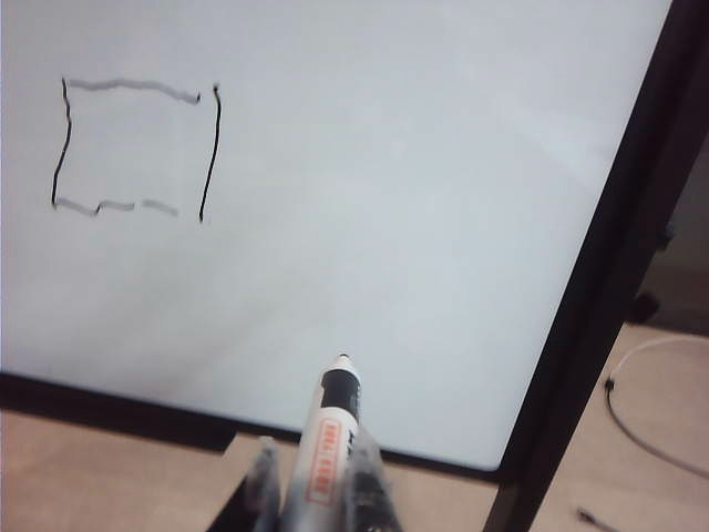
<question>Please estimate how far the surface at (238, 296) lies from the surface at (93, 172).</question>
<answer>12.6 cm</answer>
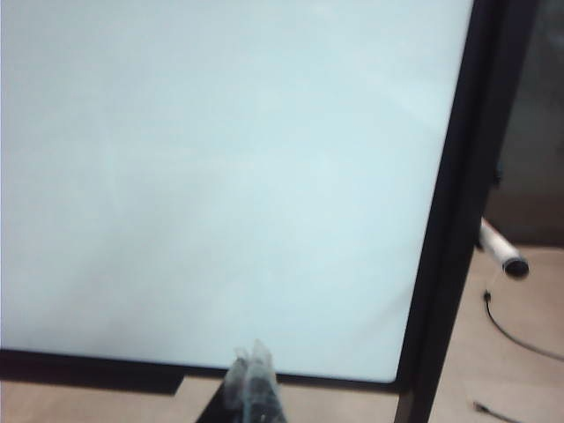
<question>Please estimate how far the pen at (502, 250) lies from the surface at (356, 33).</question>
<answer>18.6 cm</answer>
